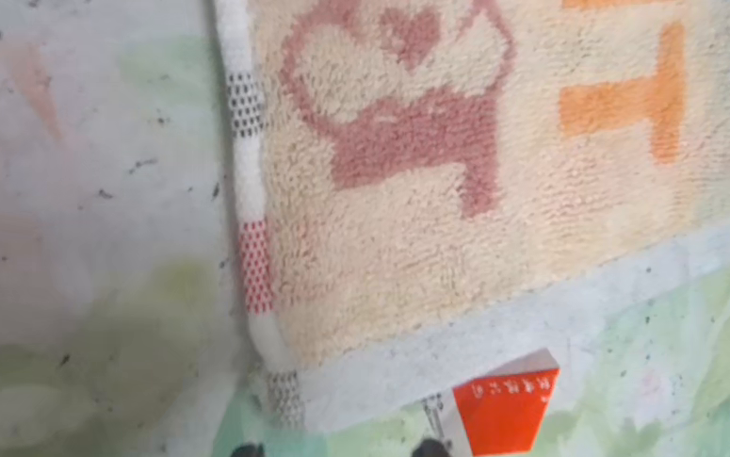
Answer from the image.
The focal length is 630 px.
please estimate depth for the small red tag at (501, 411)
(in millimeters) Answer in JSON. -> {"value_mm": 144}
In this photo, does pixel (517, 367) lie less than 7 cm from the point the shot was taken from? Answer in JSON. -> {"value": false}
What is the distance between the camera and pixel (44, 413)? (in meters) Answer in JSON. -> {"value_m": 0.106}
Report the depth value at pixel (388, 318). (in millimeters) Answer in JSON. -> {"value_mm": 136}
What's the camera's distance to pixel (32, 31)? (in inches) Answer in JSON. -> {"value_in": 3.6}
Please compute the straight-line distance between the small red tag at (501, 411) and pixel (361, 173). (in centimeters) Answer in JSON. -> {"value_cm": 5.8}
